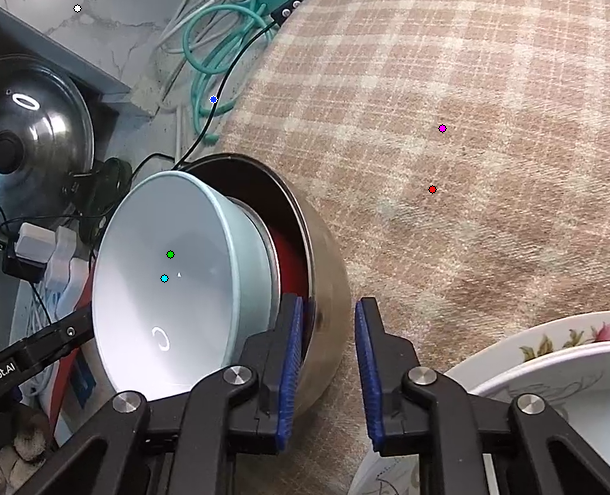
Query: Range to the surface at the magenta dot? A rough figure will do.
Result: 184 millimetres
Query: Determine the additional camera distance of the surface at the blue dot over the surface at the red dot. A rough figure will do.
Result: 196 millimetres
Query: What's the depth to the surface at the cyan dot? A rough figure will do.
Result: 165 millimetres
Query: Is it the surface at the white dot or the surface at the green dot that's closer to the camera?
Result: The surface at the green dot
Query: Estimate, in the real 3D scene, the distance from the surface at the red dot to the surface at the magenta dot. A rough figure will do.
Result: 37 millimetres
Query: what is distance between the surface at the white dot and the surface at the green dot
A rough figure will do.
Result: 406 millimetres
